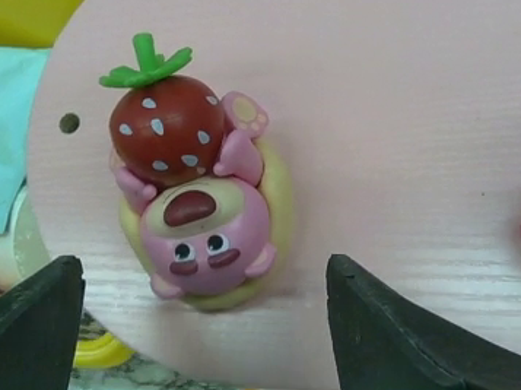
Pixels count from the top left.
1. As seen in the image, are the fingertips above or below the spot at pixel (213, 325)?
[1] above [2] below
1
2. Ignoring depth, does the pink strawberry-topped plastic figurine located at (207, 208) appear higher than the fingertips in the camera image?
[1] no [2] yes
2
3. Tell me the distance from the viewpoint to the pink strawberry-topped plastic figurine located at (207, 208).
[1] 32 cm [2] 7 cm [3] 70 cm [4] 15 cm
4
